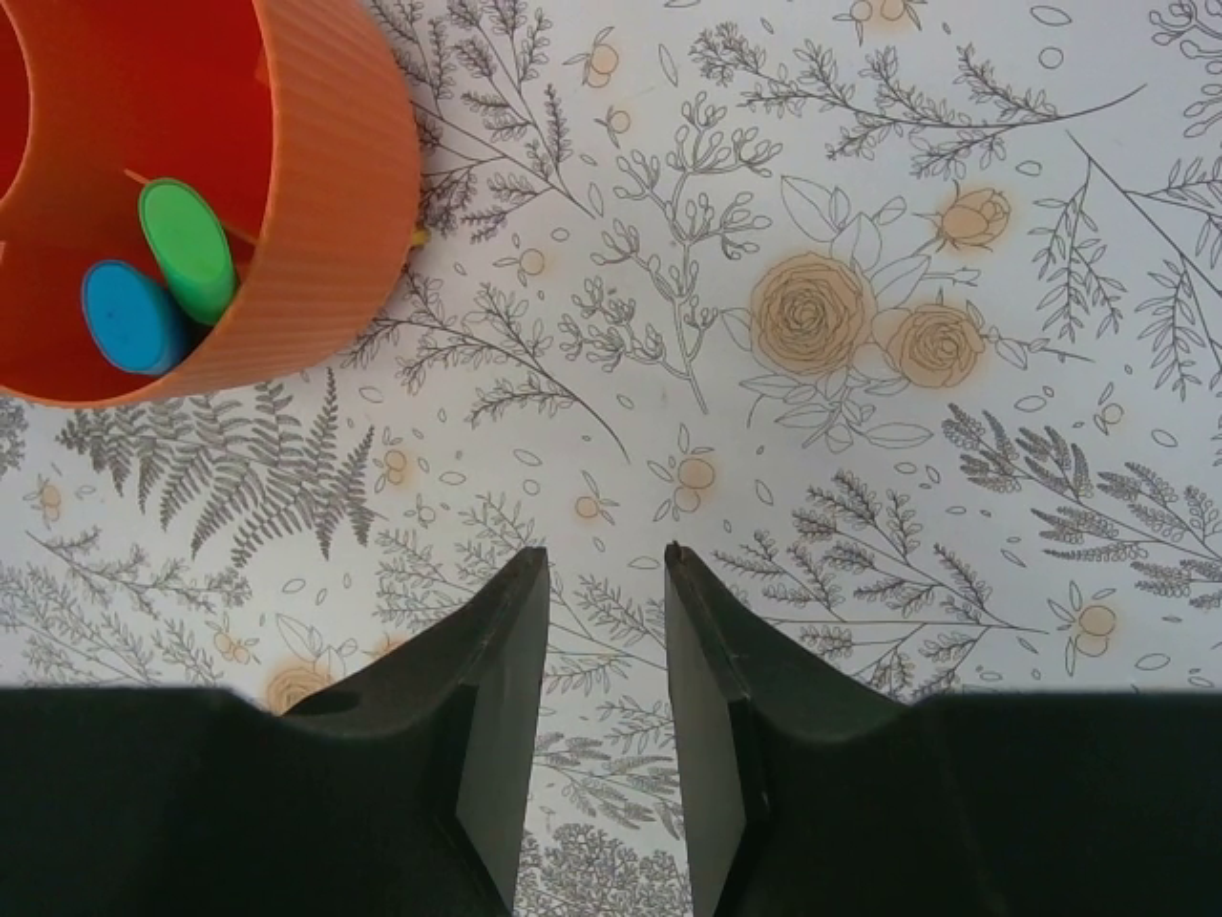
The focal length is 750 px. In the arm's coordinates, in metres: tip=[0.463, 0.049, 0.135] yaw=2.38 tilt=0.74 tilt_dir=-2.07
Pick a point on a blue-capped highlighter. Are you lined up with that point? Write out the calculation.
Blue-capped highlighter: pixel (138, 325)
Spot straight below the gripper: (688, 467)
Offset right in the image ≈ -0.112 m
Offset up in the image ≈ 0.048 m
Image right, in the arm's axes = (cos(yaw), sin(yaw)) = (cos(2.38), sin(2.38)) = (-0.724, 0.690)
Image up, in the arm's axes = (-sin(yaw), cos(yaw)) = (-0.690, -0.724)
Move = offset right · image right + offset up · image up = -0.112 · (-0.724, 0.690) + 0.048 · (-0.690, -0.724) = (0.048, -0.112) m
Target = tip + move = (0.463, 0.049) + (0.048, -0.112) = (0.511, -0.063) m
Length of the move = √(0.048² + (-0.112)²) = 0.122 m
Lined up (within 0.02 m)? 0.122 ≥ 0.02, so no
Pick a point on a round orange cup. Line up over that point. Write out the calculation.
Round orange cup: pixel (277, 113)
Spot straight below the gripper: (688, 467)
Offset right in the image ≈ -0.084 m
Offset up in the image ≈ 0.097 m
Image right, in the arm's axes = (cos(yaw), sin(yaw)) = (cos(2.38), sin(2.38)) = (-0.724, 0.690)
Image up, in the arm's axes = (-sin(yaw), cos(yaw)) = (-0.690, -0.724)
Move = offset right · image right + offset up · image up = -0.084 · (-0.724, 0.690) + 0.097 · (-0.690, -0.724) = (-0.006, -0.128) m
Target = tip + move = (0.463, 0.049) + (-0.006, -0.128) = (0.457, -0.079) m
Length of the move = √((-0.006)² + (-0.128)²) = 0.128 m
Lined up before moving (within 0.02 m)? 0.128 ≥ 0.02, so no
